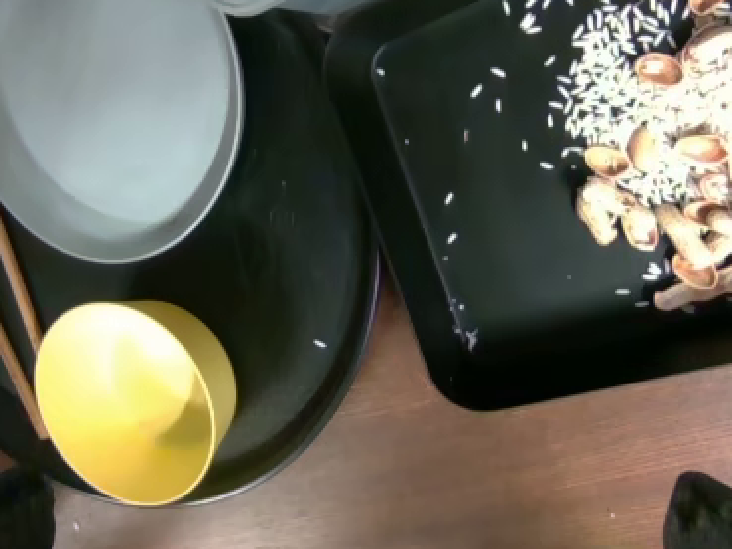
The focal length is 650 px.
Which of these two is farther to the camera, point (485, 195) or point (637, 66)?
point (485, 195)

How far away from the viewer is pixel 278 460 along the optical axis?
0.369m

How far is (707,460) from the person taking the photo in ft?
1.032

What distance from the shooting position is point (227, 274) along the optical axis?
366mm

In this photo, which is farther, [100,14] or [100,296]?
[100,296]

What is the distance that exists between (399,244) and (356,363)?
0.068m

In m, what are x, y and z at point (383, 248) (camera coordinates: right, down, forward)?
(0.008, -0.012, 0.305)

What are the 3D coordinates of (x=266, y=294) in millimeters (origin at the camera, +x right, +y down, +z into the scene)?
(-56, 11, 362)

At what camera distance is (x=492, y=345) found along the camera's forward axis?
1.079 feet

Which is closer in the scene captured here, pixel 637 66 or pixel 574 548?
pixel 637 66

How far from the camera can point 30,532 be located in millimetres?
89

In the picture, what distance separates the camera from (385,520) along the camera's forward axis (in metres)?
0.379

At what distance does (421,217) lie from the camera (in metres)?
0.323

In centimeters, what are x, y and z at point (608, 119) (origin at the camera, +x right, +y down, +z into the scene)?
(10.7, -6.8, 28.5)

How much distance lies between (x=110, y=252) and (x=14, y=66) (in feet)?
0.406

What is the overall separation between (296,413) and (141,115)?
0.190 metres

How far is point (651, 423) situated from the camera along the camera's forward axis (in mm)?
318

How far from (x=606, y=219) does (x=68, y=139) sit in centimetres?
30.0

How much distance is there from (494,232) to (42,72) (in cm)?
27.3

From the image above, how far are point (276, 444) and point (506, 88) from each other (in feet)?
0.771

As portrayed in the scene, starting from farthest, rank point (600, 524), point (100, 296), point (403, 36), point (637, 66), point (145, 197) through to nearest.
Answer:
point (100, 296) → point (145, 197) → point (600, 524) → point (403, 36) → point (637, 66)

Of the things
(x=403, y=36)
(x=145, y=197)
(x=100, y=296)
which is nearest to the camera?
(x=403, y=36)

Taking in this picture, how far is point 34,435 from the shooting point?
438mm
